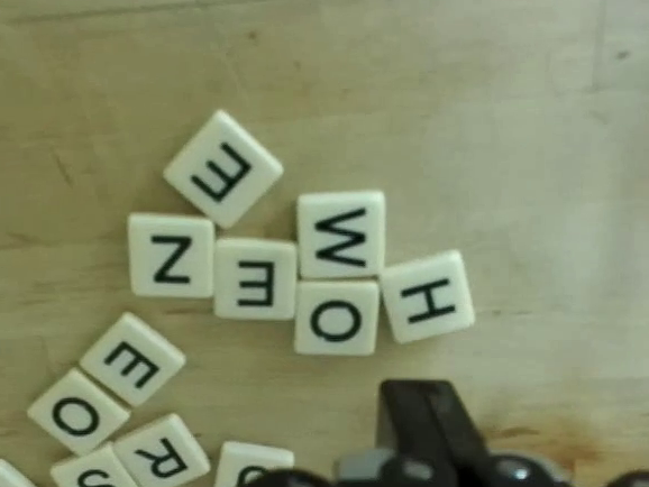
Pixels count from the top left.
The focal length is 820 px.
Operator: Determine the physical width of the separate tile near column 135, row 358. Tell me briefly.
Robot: It measures about 18 mm.
